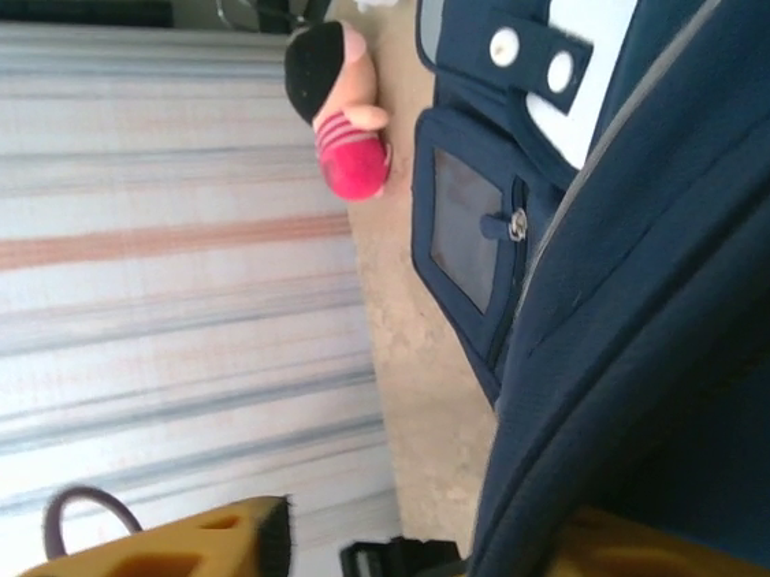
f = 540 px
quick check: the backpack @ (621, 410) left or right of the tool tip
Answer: Right.
